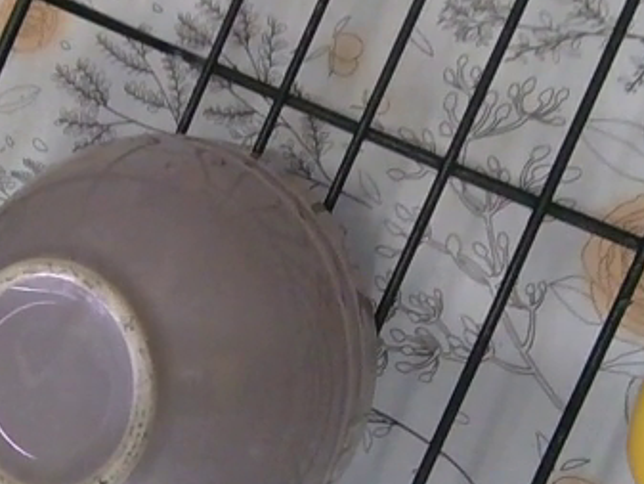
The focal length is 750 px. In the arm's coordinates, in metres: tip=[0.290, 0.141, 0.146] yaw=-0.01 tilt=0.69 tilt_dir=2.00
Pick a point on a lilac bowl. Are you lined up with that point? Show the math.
Lilac bowl: pixel (157, 343)
Going straight down, the gripper lands at: (408, 327)
Offset right in the picture ≈ -0.037 m
Offset up in the picture ≈ 0.004 m
Picture right, in the arm's axes = (cos(yaw), sin(yaw)) = (cos(-0.01), sin(-0.01)) = (1.000, -0.010)
Picture up, in the arm's axes = (-sin(yaw), cos(yaw)) = (0.010, 1.000)
Move = offset right * picture right + offset up * picture up = -0.037 * (1.000, -0.010) + 0.004 * (0.010, 1.000) = (-0.037, 0.004) m
Target = tip + move = (0.290, 0.141) + (-0.037, 0.004) = (0.253, 0.145) m
Distance to move = sqrt((-0.037)^2 + 0.004^2) = 0.037 m
Lined up (within 0.02 m)? 0.037 >= 0.02, so no
